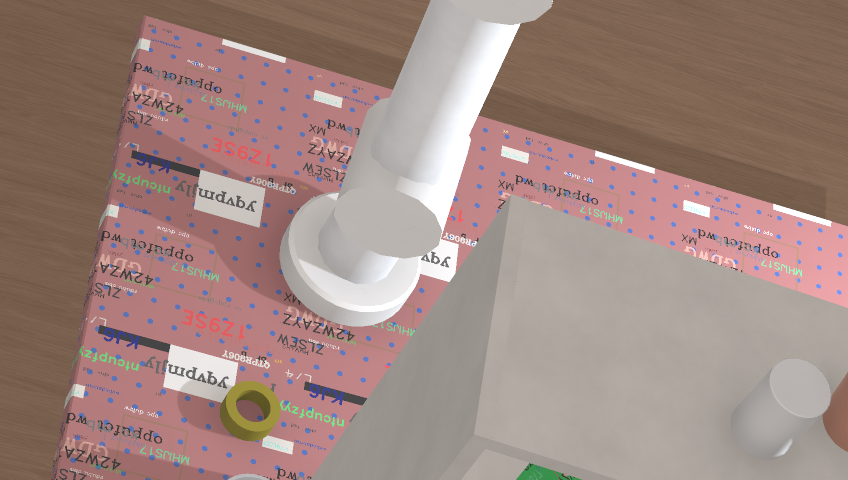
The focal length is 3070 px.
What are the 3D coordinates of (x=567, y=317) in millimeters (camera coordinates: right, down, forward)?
(106, 57, 2264)

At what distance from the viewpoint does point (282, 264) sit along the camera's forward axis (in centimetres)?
281.2

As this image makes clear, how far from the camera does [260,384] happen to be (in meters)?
2.724

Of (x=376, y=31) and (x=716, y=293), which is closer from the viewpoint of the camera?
(x=716, y=293)

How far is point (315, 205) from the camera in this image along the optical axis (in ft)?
9.270

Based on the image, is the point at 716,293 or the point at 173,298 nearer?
the point at 716,293

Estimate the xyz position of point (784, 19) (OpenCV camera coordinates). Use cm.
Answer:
(51.9, -31.8, 442.6)

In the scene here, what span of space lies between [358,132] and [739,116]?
146.1 centimetres

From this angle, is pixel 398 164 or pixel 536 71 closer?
pixel 398 164

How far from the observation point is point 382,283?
110.50 inches

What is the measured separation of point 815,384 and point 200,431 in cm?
68.0

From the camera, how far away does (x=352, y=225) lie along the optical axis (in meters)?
2.701

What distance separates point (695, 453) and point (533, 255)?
7.48 inches

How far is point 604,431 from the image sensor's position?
7.292 feet

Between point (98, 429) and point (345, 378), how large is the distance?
0.801ft

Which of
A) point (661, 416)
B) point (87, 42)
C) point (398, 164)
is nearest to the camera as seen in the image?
point (661, 416)

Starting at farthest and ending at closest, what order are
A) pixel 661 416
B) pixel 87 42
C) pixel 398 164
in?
pixel 87 42 → pixel 398 164 → pixel 661 416

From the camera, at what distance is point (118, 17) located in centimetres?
401.4

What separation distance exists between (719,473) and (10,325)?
1.645 metres

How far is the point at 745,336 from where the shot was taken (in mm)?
2312

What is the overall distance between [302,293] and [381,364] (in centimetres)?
9.7

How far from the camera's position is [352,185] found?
2.664m

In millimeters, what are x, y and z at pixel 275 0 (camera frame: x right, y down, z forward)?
(-199, -321, 4119)
